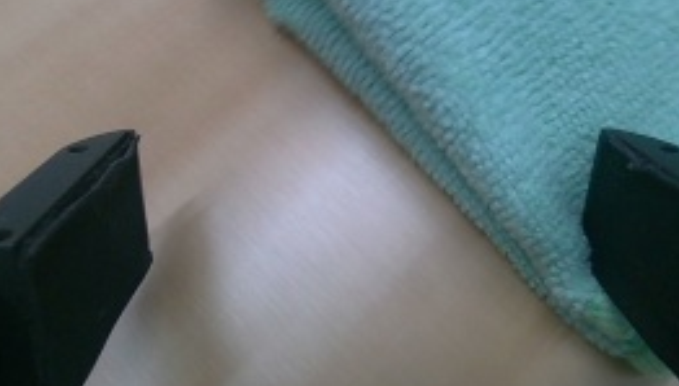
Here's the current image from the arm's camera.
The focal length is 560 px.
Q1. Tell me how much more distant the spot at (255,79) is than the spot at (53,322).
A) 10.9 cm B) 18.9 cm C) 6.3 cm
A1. C

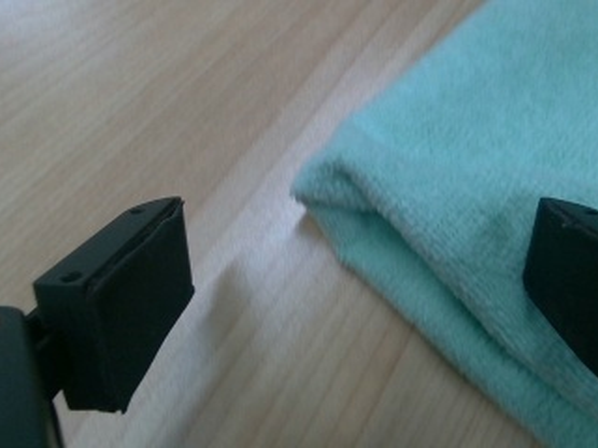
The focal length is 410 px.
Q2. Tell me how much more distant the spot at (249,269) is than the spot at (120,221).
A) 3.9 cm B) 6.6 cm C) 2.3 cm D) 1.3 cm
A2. A

